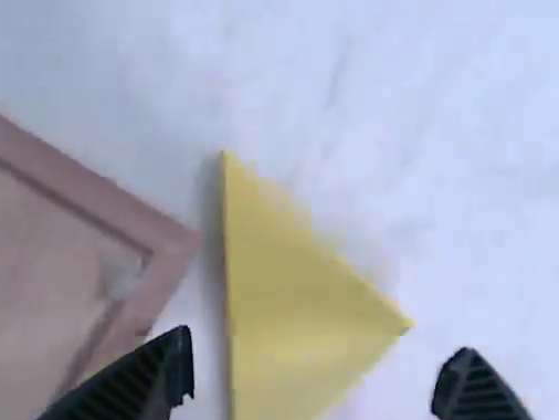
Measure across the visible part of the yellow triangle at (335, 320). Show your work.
Real span: about 4.7 cm
Opposite edges: (230, 325), (403, 317)
Span in the image = sqrt((403 - 230)^2 + (325 - 317)^2) = 173 px
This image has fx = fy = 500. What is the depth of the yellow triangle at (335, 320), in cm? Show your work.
Distance = focal length * real span / span in the image = 500 * 4.7 / 173 = 13.6 cm
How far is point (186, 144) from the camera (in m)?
0.130
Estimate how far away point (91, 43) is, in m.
0.127
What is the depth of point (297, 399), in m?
0.139
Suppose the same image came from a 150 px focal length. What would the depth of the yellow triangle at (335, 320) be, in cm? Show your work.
Distance = focal length * real span / span in the image = 150 * 4.7 / 173 = 4.1 cm
